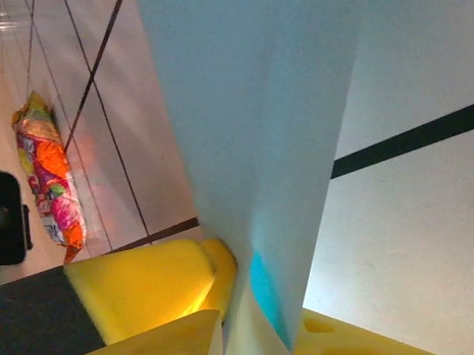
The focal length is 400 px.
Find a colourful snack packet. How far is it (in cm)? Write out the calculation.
Position in the image: (42, 157)
Endpoints: (25, 105), (75, 254)
Apparent span = √((75 - 25)² + (254 - 105)²) = 157 px
Real span ≈ 13.6 cm
Depth = focal length × real span / apparent span = 400 × 13.6 / 157 = 34.6 cm
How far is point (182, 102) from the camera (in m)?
0.148
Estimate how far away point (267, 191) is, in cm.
11.6
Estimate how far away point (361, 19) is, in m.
0.078
